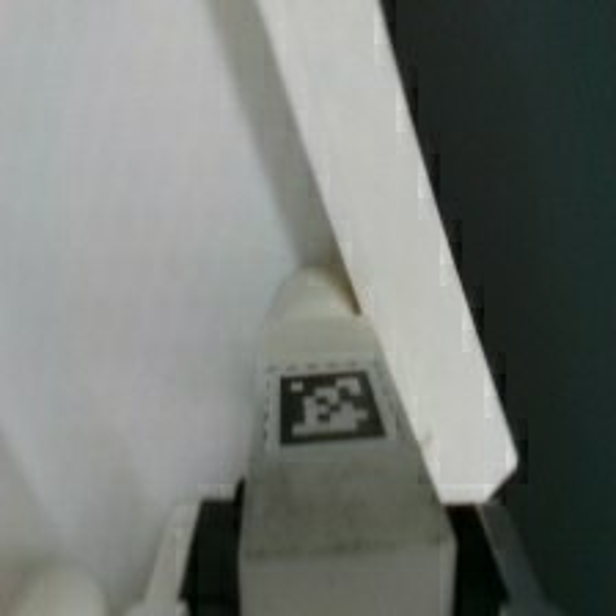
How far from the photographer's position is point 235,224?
5.87 inches

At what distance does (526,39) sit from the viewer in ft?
0.474

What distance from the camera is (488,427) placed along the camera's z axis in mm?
135

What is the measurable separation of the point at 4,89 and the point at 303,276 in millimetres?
102

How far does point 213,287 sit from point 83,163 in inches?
1.85

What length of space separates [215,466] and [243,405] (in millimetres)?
17

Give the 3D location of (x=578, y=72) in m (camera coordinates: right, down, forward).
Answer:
(0.090, -0.044, 0.146)

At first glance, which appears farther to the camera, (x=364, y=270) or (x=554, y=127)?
(x=554, y=127)

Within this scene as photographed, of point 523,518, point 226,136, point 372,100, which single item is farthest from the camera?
point 523,518

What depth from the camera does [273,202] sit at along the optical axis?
149 millimetres

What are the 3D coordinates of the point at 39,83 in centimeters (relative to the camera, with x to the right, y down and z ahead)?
(-8.7, -3.9, 13.9)

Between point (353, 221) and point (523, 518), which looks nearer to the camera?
point (353, 221)

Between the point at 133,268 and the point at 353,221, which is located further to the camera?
the point at 133,268

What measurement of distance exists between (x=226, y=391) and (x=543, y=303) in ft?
0.381

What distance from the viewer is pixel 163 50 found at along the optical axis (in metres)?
0.140

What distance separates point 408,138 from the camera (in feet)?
0.399

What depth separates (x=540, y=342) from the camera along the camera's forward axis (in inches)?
6.31

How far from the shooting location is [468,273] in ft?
0.511

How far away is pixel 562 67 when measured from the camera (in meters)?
0.146

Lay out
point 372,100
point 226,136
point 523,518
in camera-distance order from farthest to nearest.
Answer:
point 523,518, point 226,136, point 372,100

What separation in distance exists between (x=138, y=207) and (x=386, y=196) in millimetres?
83

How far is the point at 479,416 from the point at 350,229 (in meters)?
0.052

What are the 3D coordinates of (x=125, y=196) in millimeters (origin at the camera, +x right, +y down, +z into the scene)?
(-63, -20, 146)
